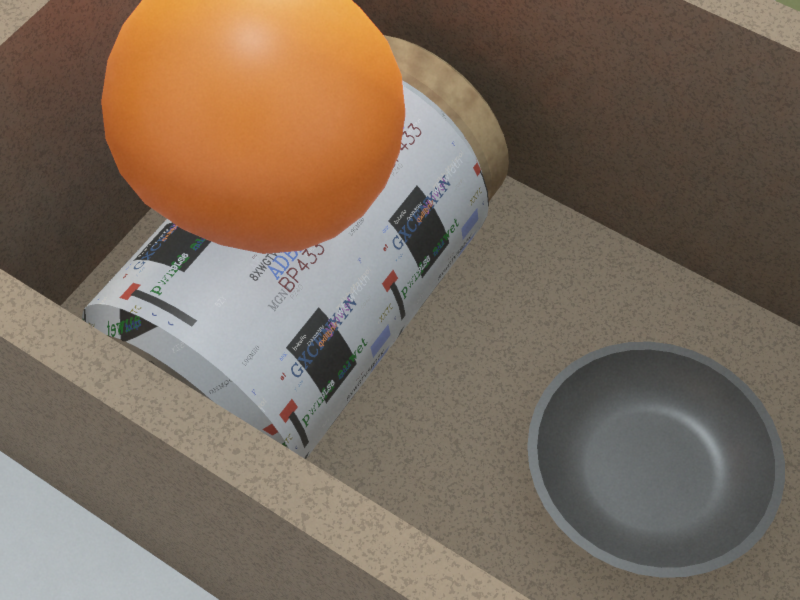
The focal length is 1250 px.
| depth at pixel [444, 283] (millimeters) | 440 |
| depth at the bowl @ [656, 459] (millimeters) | 401 |
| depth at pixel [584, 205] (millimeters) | 451 |
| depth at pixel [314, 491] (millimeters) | 275 |
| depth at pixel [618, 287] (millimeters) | 439 |
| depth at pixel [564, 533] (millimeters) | 393 |
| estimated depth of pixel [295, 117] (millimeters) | 293 |
